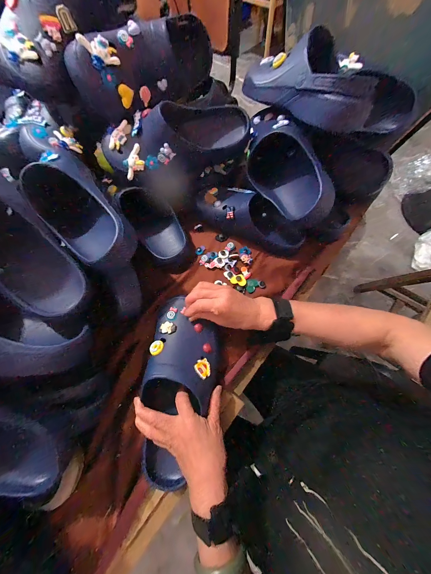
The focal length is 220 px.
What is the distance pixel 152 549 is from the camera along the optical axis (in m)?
0.790

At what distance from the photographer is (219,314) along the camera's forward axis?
1.102ft

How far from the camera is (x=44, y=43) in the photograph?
335mm

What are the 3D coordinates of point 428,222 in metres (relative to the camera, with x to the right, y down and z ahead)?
(1.102, -0.335, 1.117)

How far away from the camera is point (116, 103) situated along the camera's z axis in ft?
1.264

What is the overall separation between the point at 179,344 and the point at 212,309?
8.2cm

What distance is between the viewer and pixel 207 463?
28.7 centimetres

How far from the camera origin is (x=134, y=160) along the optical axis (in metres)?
0.416

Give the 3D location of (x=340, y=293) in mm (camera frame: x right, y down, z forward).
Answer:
(573, 29, 988)

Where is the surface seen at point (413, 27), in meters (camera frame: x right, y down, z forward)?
(0.321, -0.420, 0.349)

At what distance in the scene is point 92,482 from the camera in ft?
1.138

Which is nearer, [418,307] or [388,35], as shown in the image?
[388,35]

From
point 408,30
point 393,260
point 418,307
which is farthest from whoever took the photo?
point 393,260

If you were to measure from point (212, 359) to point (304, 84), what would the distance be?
0.469 m

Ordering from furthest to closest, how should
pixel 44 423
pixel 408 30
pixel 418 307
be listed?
pixel 418 307, pixel 408 30, pixel 44 423

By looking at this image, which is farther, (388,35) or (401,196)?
(401,196)

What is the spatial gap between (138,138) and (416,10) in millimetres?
487

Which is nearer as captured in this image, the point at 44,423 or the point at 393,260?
the point at 44,423

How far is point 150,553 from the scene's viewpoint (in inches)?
30.91

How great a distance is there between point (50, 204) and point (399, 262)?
1342 millimetres

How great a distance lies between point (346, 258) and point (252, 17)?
2.016m

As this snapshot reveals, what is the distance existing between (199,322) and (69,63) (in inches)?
18.10

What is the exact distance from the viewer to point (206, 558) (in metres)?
0.270
